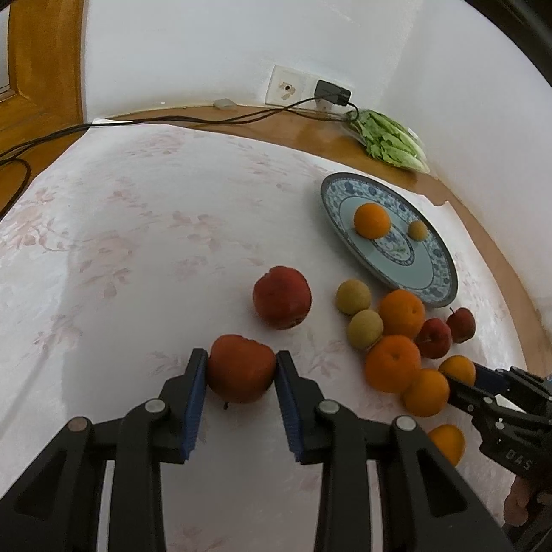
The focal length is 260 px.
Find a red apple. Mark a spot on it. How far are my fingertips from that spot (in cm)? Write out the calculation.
Where the fingertips would meet: at (237, 357), depth ~ 13.1 cm
Red apple: at (241, 376), depth ~ 10.2 cm
Ahead = object depth - fingertip depth = 10.2 - 13.1 = -2.9 cm
Right of the fingertips ~ 0.2 cm
Down from the fingertips ~ 0.1 cm
Straight-line distance = sqrt(ahead**2 + right**2 + down**2) = sqrt((-2.9)**2 + 0.2**2 + 0.1**2) = 2.9 cm
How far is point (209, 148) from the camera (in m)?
0.261
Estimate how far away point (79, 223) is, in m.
0.162
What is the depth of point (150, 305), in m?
0.140
